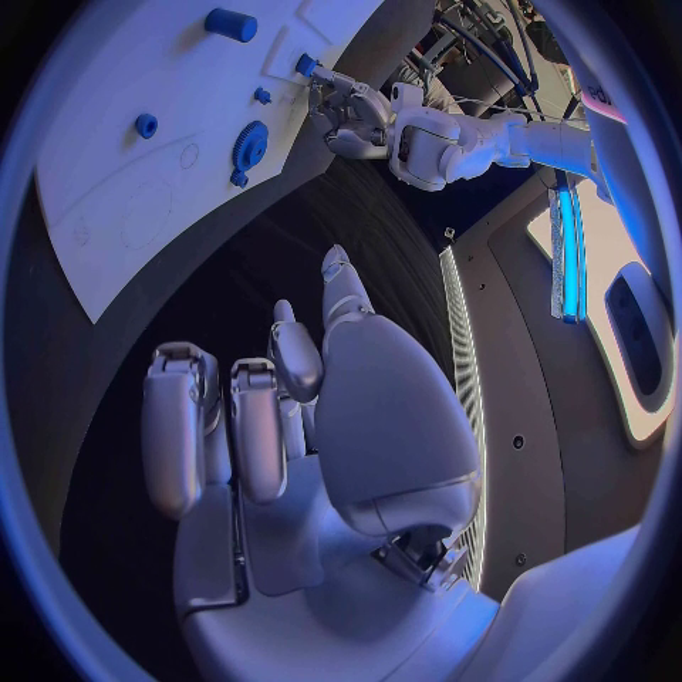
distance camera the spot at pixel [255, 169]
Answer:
10.1 in.
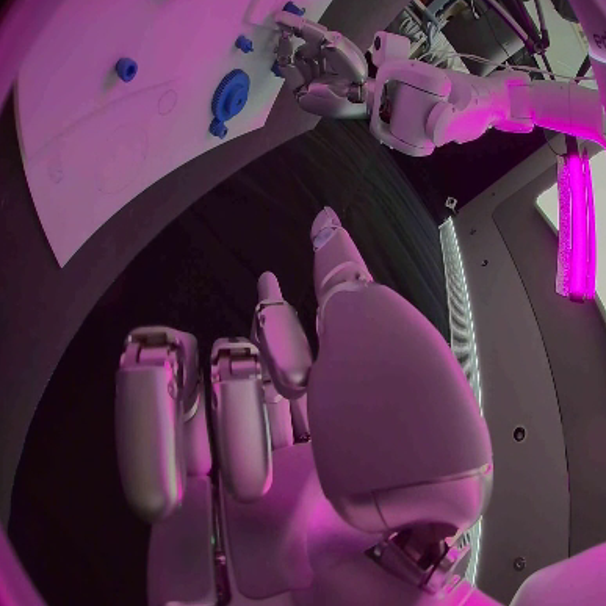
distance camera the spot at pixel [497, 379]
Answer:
41.3 in.
